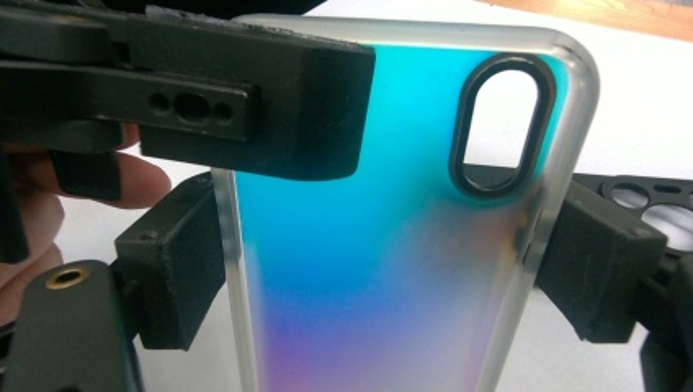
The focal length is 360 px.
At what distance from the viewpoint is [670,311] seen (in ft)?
0.199

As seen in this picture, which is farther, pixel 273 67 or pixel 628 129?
pixel 628 129

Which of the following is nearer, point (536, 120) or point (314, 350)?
point (536, 120)

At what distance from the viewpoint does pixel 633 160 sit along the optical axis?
225 millimetres

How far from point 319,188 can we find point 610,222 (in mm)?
58

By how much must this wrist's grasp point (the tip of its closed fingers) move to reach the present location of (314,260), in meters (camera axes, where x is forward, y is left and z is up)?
(-0.028, 0.016, -0.009)

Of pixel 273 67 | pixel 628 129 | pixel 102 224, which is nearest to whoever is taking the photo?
pixel 273 67

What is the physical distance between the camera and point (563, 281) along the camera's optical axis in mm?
78

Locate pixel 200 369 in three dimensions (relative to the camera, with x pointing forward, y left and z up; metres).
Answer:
(0.197, 0.081, -0.097)

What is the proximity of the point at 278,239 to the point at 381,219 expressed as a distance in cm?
2.4

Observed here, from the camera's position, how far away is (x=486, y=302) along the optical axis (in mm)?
85

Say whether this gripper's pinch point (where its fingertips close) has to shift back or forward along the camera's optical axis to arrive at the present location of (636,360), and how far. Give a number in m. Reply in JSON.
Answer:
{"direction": "forward", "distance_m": 0.047}

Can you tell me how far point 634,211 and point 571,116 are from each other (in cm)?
16.9

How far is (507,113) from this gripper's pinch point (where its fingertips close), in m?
0.213

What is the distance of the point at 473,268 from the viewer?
0.267 ft

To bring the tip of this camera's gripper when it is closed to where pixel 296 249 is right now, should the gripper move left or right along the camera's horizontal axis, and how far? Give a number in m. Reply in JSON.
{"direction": "left", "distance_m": 0.020}

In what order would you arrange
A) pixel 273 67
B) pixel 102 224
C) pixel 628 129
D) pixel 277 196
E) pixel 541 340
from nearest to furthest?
pixel 273 67, pixel 277 196, pixel 541 340, pixel 628 129, pixel 102 224

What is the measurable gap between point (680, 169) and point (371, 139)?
0.245m

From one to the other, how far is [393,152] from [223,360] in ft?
0.589

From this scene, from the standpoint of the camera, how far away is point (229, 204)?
3.09 inches

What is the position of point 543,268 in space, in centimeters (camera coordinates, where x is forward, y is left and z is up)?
(8.2, -4.6, -1.7)

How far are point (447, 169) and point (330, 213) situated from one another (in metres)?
0.026

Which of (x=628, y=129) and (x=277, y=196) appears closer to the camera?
(x=277, y=196)

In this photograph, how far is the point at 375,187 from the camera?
0.076 meters

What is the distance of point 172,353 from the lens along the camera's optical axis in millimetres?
206

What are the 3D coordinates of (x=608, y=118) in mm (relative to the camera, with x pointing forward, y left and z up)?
(251, -187, 55)

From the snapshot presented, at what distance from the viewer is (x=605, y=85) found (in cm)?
27.3
